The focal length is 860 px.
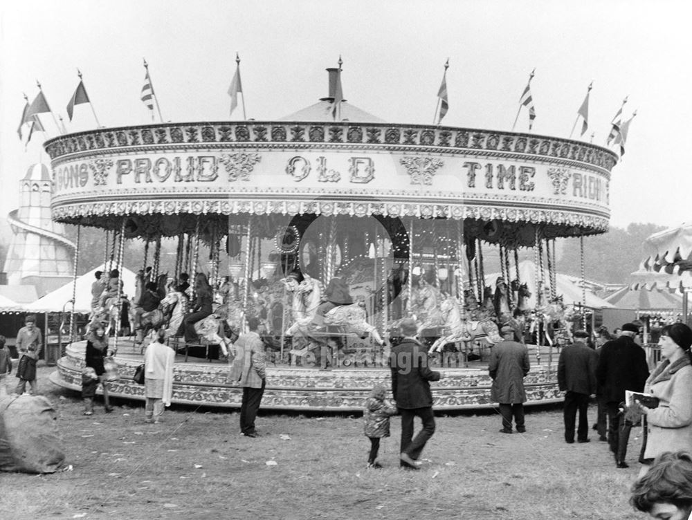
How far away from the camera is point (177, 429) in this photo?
12375 mm

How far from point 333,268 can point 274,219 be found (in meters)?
2.03

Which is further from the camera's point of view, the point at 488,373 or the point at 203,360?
the point at 203,360

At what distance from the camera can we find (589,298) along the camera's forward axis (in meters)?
33.2

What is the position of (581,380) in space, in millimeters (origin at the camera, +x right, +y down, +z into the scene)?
(3176, 1628, 11586)

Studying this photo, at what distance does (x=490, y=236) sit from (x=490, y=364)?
23.7 ft

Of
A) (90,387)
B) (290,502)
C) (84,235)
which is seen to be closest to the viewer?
(290,502)

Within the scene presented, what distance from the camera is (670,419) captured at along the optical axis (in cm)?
639

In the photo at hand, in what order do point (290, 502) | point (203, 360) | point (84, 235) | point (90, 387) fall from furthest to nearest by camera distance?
point (84, 235) > point (203, 360) > point (90, 387) > point (290, 502)

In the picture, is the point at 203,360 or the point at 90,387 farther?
the point at 203,360

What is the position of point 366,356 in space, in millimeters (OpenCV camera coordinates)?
(358, 1692, 15062)

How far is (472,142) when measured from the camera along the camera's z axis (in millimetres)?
14859

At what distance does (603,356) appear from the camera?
34.7ft

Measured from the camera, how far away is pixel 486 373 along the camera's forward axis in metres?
14.6

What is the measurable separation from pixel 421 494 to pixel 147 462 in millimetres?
3387

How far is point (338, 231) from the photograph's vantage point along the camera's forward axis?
17.7 meters

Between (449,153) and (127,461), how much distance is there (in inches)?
301

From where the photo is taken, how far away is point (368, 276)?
17.5 metres

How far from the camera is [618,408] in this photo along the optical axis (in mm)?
10648

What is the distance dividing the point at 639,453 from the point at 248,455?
16.6 ft

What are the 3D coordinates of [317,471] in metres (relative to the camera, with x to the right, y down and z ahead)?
(-0.32, 2.38, 9.66)

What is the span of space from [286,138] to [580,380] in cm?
622
